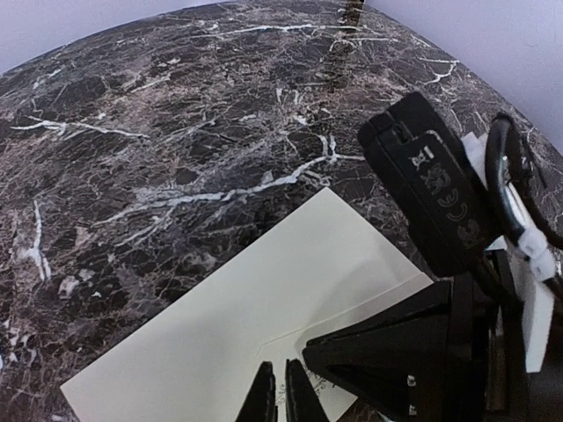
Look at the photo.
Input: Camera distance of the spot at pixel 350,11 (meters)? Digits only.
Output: 0.460
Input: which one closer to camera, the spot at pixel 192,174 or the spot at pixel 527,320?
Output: spot at pixel 527,320
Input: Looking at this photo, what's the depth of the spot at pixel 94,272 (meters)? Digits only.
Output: 0.163
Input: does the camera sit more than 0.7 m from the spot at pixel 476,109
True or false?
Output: false
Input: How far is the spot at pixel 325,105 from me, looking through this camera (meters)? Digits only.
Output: 0.275
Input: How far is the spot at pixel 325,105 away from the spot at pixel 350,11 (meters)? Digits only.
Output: 0.336
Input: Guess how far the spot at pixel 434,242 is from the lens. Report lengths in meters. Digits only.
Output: 0.074
